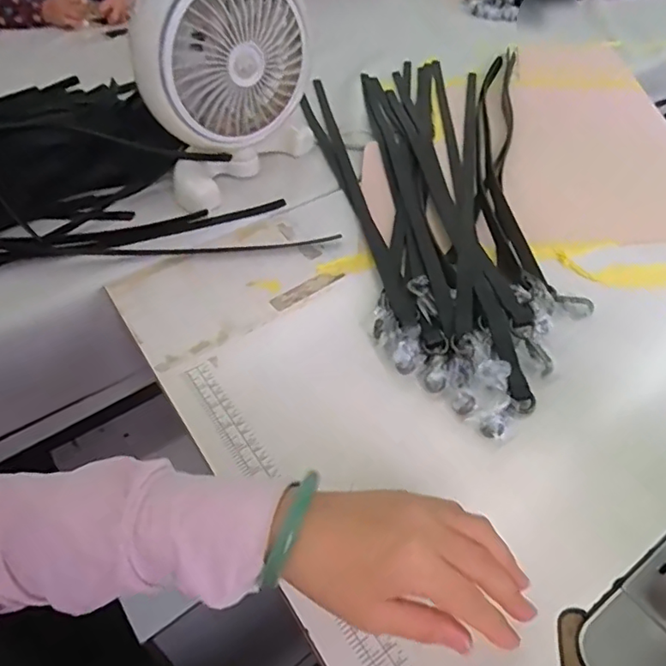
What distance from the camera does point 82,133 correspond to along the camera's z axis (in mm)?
746

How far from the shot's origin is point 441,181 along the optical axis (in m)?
0.676

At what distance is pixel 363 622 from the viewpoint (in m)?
0.278

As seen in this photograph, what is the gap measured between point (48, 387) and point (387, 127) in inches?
22.42

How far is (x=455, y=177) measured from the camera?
68.3cm

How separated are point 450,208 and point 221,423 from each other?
36.0cm

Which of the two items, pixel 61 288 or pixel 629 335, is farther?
pixel 61 288

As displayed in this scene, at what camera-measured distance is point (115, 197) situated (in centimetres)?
74.0

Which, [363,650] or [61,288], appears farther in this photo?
[61,288]

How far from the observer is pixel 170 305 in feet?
1.845

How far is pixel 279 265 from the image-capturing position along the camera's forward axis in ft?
1.950

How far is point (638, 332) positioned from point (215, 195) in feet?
1.627

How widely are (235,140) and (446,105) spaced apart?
14.44 inches

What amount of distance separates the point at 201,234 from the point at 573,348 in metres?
0.424

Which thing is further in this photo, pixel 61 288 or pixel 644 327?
pixel 61 288

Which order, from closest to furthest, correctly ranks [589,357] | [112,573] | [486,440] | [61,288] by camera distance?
[112,573], [486,440], [589,357], [61,288]

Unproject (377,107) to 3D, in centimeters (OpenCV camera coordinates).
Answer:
(7.3, -36.5, 87.5)

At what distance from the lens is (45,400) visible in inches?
25.03

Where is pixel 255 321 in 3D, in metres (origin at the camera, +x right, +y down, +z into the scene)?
(-0.073, -0.012, 0.534)

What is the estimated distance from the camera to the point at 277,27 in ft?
2.157

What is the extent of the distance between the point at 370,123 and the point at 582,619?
712 mm

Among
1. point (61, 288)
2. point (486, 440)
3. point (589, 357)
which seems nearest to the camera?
point (486, 440)

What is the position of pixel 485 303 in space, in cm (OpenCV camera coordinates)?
(14.0, -2.8, 49.1)
